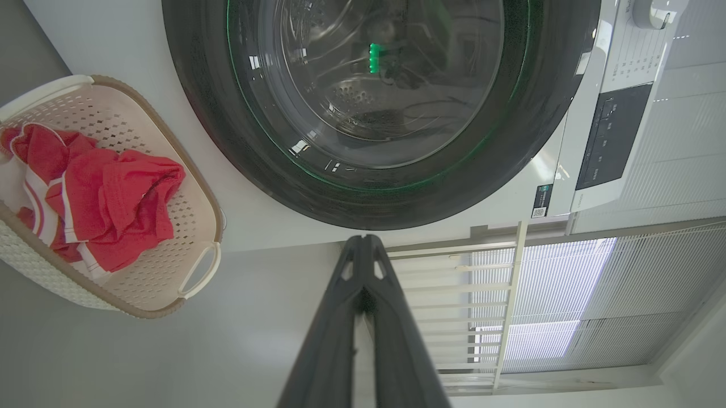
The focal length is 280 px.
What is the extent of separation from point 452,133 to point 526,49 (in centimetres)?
12.8

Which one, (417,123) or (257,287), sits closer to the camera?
(417,123)

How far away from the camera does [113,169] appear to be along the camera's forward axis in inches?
13.20

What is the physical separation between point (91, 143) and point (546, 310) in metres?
2.292

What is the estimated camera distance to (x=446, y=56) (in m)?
0.357

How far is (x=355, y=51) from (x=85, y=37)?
15.36 inches

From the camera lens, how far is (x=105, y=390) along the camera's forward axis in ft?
1.346

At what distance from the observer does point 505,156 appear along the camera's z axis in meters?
0.377

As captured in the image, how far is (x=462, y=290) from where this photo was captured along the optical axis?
192.5 cm

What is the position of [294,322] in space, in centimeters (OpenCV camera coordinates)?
(-28.3, 42.0, 109.0)

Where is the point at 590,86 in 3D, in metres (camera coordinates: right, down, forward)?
(0.312, -0.182, 0.368)

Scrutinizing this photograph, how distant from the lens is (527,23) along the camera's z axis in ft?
0.975

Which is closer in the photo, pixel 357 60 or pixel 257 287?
pixel 357 60

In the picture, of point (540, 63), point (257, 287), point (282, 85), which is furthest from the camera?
point (257, 287)

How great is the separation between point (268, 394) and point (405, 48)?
0.985m

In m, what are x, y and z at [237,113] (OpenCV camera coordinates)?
(-0.176, -0.143, 0.373)

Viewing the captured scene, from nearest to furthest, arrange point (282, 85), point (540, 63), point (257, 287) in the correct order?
point (540, 63)
point (282, 85)
point (257, 287)

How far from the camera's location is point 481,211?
49.6cm

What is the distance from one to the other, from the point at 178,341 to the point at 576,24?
0.821 m

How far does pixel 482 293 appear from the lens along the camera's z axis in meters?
1.910

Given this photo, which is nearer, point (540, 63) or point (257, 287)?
point (540, 63)

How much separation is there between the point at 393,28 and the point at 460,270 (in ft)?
5.466

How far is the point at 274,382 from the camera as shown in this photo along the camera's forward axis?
2.915ft
